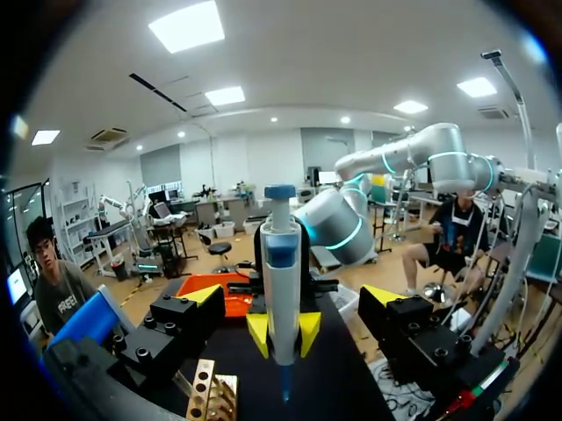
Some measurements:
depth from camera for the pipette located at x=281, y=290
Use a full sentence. The z-distance from the camera to the pipette located at x=281, y=290 is 10.6 cm.
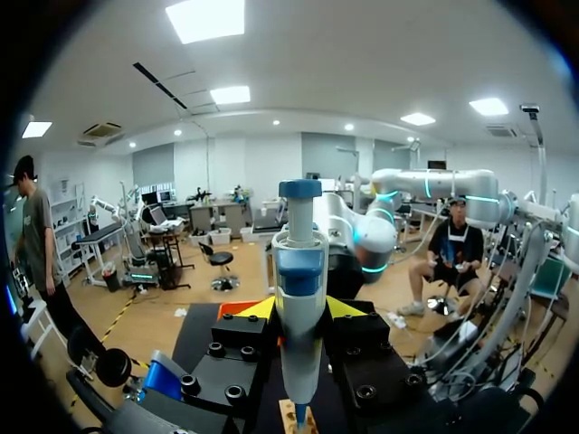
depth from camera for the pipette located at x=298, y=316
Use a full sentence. The z-distance from the camera to the pipette located at x=298, y=316 is 8.6 cm.
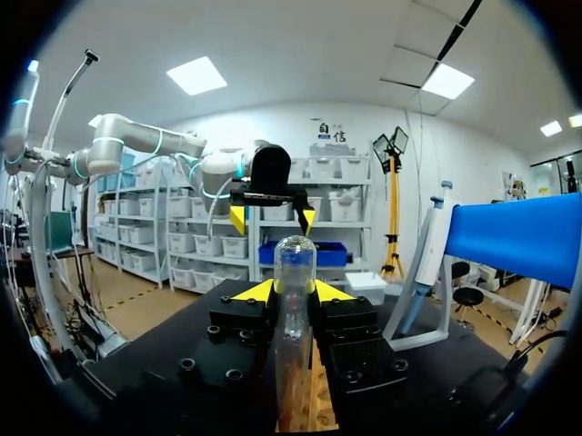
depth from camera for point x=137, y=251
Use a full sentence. The z-distance from the camera to point x=137, y=251 is 233.8 cm.
